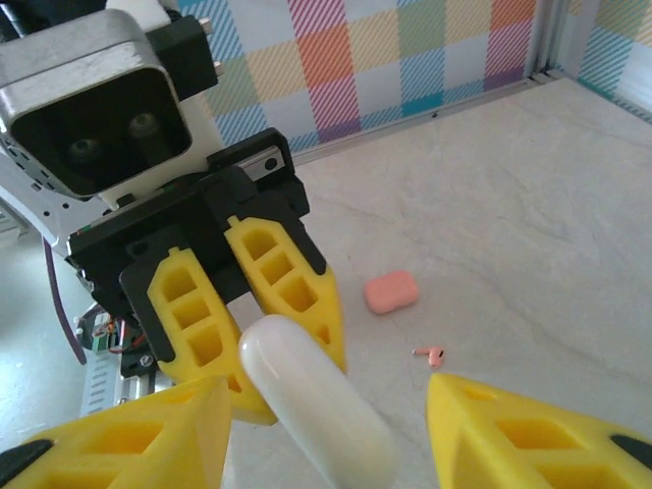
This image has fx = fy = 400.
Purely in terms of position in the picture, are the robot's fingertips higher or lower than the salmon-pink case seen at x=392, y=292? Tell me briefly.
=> In the picture, the robot's fingertips appear lower than the salmon-pink case seen at x=392, y=292.
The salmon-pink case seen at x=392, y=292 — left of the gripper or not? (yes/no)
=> No
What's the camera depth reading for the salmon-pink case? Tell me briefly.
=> About 454 mm from the camera.
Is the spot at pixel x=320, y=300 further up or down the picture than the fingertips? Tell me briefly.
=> The spot at pixel x=320, y=300 is further up in the picture.
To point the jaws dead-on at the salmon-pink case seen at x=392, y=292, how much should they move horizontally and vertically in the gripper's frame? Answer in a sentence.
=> The gripper should go 78 mm right and 176 mm down.
